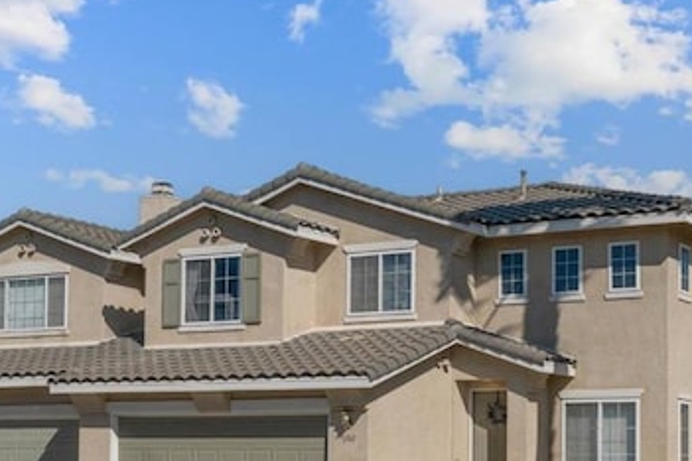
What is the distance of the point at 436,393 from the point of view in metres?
24.8

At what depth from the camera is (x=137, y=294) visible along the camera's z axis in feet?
99.4

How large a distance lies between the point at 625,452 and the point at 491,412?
8.66 ft

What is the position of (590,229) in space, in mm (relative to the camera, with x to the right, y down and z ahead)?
(4454, -20, 24881)

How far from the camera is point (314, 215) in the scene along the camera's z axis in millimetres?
27538

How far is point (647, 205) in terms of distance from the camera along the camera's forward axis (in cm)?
2444

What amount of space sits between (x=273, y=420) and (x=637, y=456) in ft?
21.6

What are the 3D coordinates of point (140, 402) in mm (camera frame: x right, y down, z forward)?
(-3858, 3257, 26183)

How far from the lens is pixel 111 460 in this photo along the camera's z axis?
86.5 ft

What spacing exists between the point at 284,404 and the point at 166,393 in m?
2.27

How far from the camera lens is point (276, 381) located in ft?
77.6

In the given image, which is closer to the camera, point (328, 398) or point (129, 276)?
point (328, 398)

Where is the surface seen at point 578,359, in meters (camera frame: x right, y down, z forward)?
(4.28, 2.38, 25.08)

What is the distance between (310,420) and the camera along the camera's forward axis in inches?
959

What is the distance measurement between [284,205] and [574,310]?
252 inches

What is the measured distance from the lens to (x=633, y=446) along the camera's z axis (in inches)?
964

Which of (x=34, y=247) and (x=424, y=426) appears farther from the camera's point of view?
(x=34, y=247)

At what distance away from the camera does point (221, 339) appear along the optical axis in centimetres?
2678

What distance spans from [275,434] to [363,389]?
101 inches

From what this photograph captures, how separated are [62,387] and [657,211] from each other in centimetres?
1144

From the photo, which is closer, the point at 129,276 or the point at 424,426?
the point at 424,426
